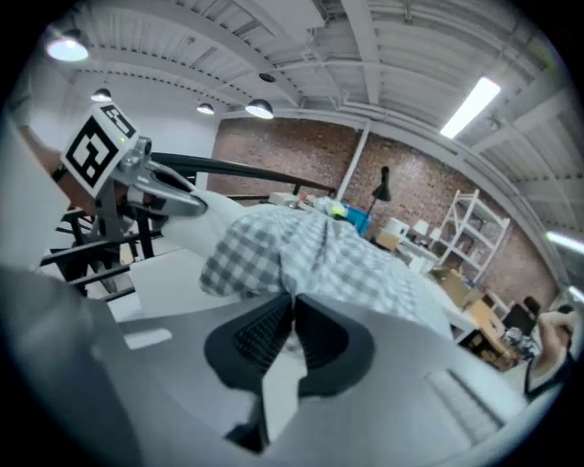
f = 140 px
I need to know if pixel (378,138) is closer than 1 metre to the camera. no
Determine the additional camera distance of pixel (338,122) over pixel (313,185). about 0.62 metres
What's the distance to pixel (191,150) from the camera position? about 4.32 metres
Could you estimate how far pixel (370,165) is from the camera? about 2.41 metres
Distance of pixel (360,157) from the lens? about 2.47 metres
